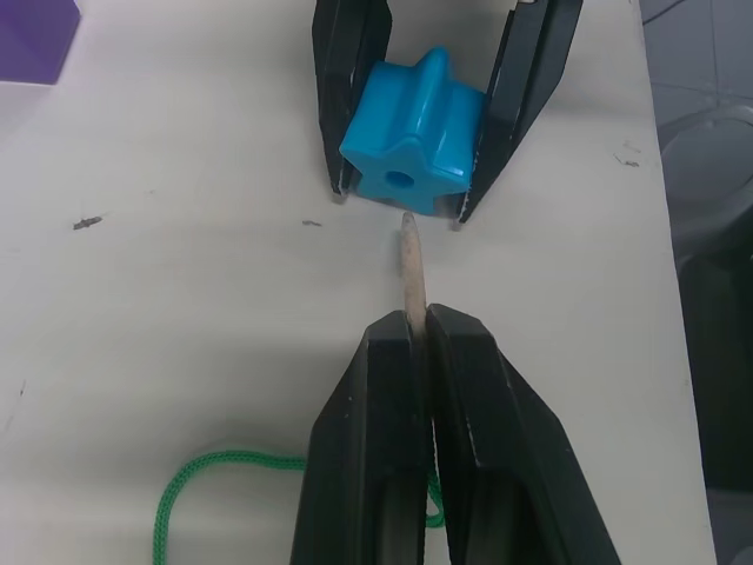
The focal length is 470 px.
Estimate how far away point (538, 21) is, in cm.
10.1
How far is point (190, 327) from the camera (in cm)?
11.7
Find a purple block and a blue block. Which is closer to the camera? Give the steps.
Purple block: at (34, 42), depth ≈ 12.9 cm
Blue block: at (414, 130), depth ≈ 10.4 cm
Comparison: 10.4 < 12.9
Answer: blue block
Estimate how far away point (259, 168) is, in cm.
13.3
